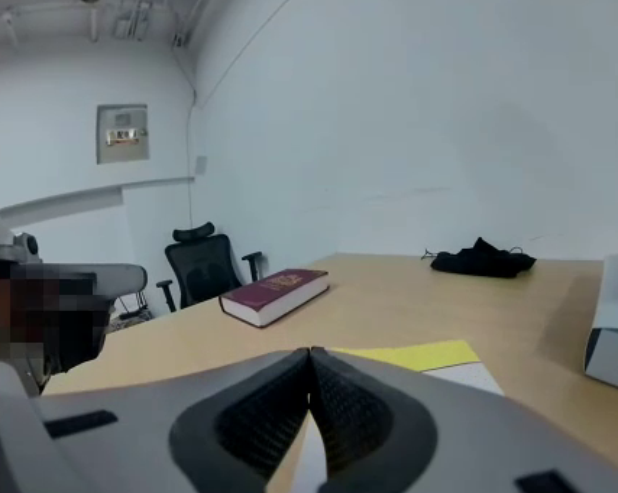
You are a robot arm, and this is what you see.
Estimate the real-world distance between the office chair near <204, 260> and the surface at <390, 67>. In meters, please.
1.666
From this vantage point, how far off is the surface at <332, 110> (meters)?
0.790
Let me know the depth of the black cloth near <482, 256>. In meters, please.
0.475
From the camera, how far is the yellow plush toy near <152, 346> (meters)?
Not in the image.
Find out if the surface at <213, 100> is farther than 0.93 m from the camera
Yes.
